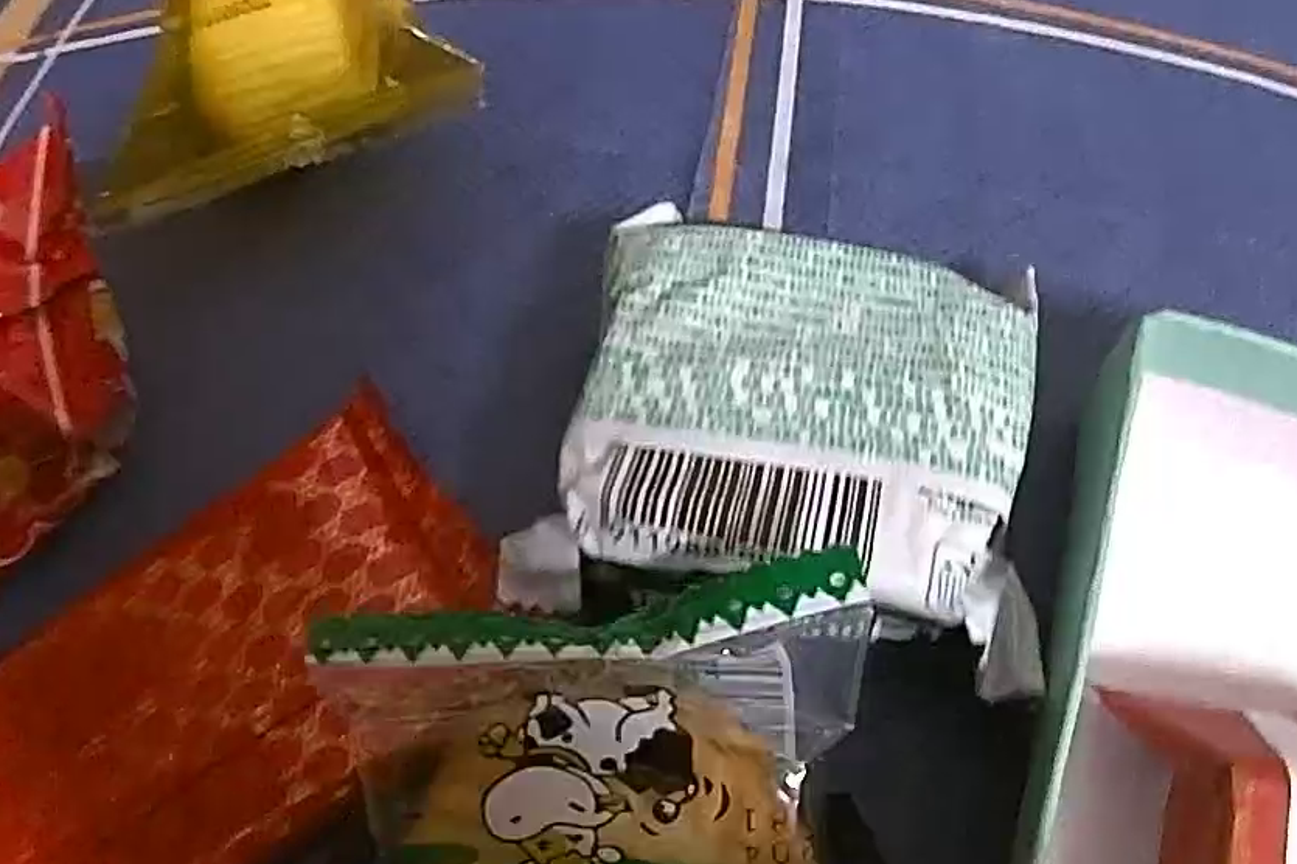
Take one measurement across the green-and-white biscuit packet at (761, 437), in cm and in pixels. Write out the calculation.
Real span ≈ 5.6 cm
Edge pixels: (580, 402), (1014, 488)
Apparent span = √((1014 - 580)² + (488 - 402)²) = 442 px
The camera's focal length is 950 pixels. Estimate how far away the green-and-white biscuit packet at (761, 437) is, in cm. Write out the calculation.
Distance from the camera = focal length · real span / apparent span = 950 · 5.6 / 442 = 12.0 cm
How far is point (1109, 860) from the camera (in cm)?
11.5
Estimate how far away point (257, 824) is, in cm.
13.1
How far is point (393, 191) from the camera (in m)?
0.172
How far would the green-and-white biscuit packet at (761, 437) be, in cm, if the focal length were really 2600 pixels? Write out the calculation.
Distance from the camera = focal length · real span / apparent span = 2600 · 5.6 / 442 = 32.9 cm
